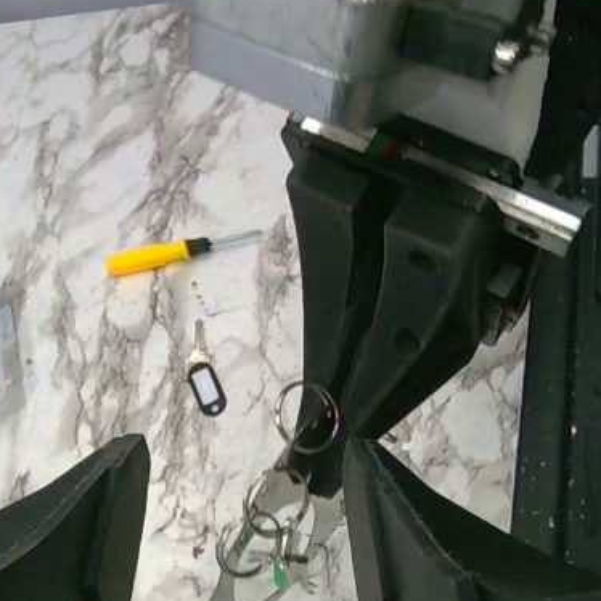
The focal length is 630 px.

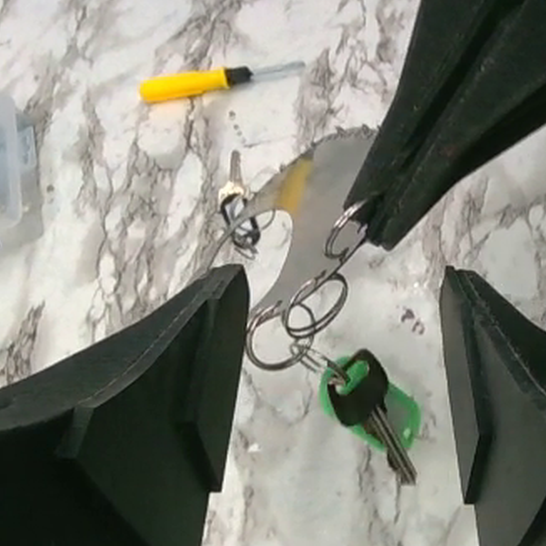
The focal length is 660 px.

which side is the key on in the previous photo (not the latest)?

Left

